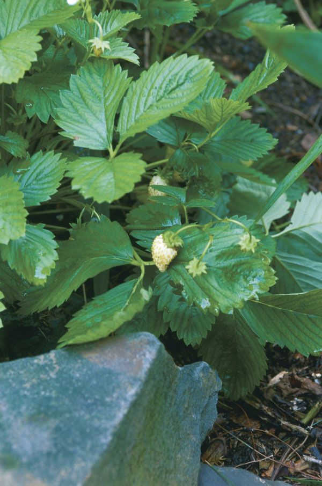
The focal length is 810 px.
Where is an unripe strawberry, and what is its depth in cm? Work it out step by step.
Position in the image: (162, 253)
Edges: (159, 234), (166, 269)
Apparent span = √((166 − 159)² + (269 − 234)²) = 36 px
Actual span ≈ 1.6 cm
Depth = focal length × actual span ÷ apparent span = 810 × 1.6 ÷ 36 = 36.0 cm
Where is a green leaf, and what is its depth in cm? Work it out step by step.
Position in the image: (81, 262)
Edges: (23, 311), (121, 227)
Apparent span = √((121 − 23)² + (311 − 227)²) = 129 px
Actual span ≈ 5.9 cm
Depth = focal length × actual span ÷ apparent span = 810 × 5.9 ÷ 129 = 37.0 cm
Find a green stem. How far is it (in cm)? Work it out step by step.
Position in the image: (227, 220)
Edges: (200, 208), (251, 233)
Apparent span = √((251 − 200)² + (233 − 208)²) = 57 px
Actual span ≈ 2.6 cm
Depth = focal length × actual span ÷ apparent span = 810 × 2.6 ÷ 57 = 36.9 cm
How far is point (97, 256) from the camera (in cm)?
37.0
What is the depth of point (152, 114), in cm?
35.2
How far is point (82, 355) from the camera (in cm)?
33.6
